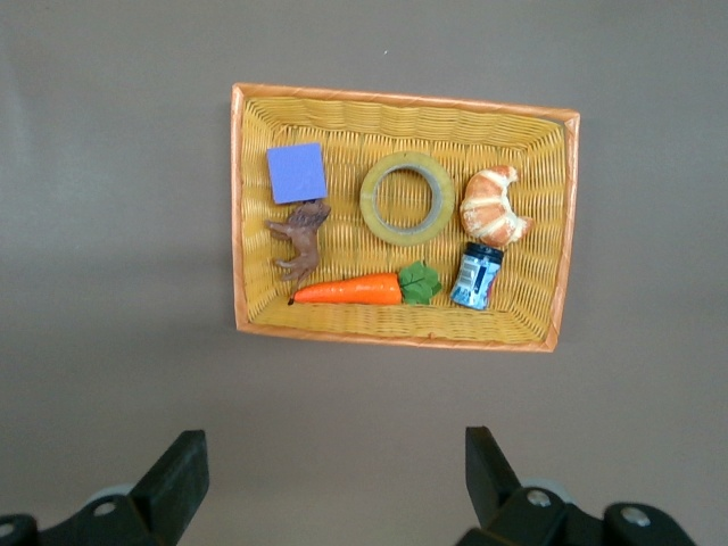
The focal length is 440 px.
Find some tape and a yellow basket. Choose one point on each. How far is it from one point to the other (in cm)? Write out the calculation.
Tape: at (415, 162), depth ≈ 50.7 cm
Yellow basket: at (471, 135), depth ≈ 53.1 cm
Offset across the image ≈ 8.0 cm
Depth offset = 53.1 - 50.7 = 2.4 cm
Total distance = √(offset across the image² + depth offset²) = √(8.0² + 2.4²) = 8.4 cm
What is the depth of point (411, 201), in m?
0.563
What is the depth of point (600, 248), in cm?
57.9
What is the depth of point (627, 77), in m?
0.547
